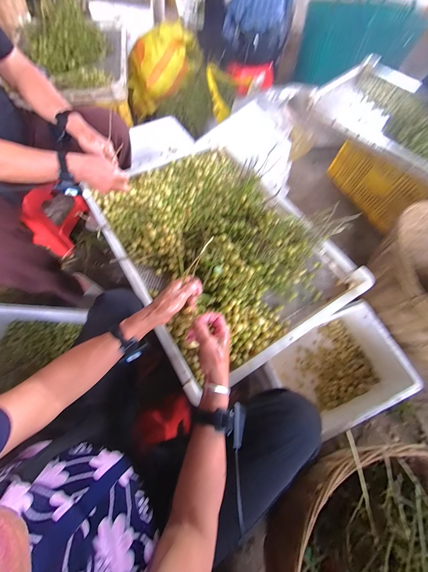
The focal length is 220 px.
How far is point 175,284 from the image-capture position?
46.4 cm

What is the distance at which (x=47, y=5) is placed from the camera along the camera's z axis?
1047 mm

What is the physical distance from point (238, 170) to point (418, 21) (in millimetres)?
1354

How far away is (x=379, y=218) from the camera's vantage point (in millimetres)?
1096

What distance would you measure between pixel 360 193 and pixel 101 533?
59.27 inches

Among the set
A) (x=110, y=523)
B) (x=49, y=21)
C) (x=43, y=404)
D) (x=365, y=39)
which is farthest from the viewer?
(x=365, y=39)

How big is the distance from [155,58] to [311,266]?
1572 millimetres

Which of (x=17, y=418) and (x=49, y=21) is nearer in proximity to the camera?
(x=17, y=418)

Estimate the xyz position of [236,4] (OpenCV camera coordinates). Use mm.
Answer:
(122, -1502, 1159)

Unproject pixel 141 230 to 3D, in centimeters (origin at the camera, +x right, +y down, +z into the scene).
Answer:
(-23.3, -17.7, 69.3)

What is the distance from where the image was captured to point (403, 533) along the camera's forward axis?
37.8cm

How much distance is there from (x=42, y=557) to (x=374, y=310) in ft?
3.14

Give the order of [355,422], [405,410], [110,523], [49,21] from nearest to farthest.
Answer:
[110,523]
[355,422]
[405,410]
[49,21]

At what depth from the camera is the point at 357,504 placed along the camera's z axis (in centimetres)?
41.3

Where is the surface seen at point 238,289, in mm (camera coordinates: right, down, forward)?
(66, 9, 597)

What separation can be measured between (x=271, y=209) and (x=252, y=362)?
0.45 m

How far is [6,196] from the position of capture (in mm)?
610

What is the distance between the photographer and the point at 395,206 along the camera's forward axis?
102.6cm

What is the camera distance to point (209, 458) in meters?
0.36

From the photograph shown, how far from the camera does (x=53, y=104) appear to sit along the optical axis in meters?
0.64

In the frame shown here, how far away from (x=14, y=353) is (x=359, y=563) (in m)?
1.07

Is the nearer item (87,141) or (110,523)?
(110,523)
